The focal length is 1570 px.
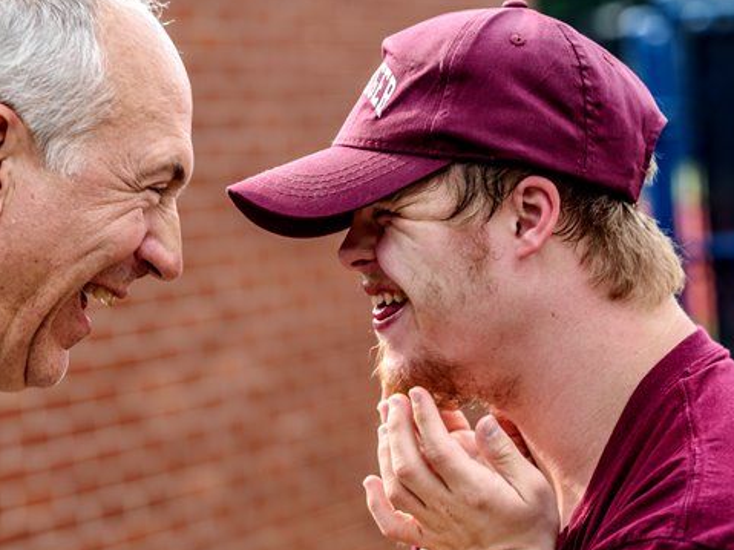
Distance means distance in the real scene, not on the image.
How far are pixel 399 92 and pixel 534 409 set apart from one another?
58 centimetres

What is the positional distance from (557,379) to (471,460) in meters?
0.20

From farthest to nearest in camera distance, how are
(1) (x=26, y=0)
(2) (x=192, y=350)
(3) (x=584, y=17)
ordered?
(3) (x=584, y=17) → (2) (x=192, y=350) → (1) (x=26, y=0)

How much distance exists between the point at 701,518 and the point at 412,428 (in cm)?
58

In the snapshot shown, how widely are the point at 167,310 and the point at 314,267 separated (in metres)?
1.10

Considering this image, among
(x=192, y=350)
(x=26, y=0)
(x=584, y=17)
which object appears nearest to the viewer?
(x=26, y=0)

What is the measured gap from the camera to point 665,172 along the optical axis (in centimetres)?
772

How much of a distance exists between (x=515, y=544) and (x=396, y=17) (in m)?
5.02

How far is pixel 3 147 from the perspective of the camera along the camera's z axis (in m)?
2.43

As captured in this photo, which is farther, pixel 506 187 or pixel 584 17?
pixel 584 17

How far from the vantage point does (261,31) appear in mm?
6217

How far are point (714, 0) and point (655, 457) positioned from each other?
7.21 meters

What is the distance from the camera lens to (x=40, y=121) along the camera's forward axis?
2.44 meters

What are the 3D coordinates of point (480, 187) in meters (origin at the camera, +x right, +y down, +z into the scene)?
(0.19, -0.14, 2.59)

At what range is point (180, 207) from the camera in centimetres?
567

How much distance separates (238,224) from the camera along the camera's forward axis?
19.7 feet

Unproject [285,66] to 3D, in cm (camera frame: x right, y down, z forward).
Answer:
(-33, -85, 640)

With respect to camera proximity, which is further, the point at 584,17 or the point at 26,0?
the point at 584,17

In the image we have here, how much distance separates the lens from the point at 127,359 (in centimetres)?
537

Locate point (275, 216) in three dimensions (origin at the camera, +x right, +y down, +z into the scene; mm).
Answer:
(-160, -101, 2721)

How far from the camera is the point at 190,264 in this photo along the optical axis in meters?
5.74

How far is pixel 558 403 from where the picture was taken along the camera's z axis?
2.60 meters

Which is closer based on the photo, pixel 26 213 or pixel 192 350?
pixel 26 213
